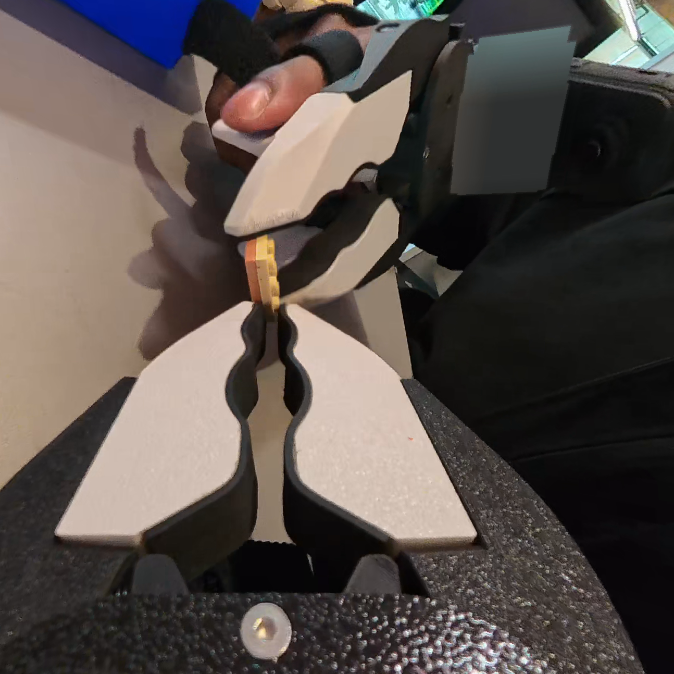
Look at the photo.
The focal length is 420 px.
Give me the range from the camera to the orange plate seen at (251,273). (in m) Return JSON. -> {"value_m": 0.123}
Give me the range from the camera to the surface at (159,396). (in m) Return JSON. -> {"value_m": 0.083}
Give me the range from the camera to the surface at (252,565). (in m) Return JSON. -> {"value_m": 0.150}
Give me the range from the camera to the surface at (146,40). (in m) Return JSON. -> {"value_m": 0.220}
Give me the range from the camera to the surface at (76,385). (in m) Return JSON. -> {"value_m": 0.127}
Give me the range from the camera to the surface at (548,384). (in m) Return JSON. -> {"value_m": 0.261}
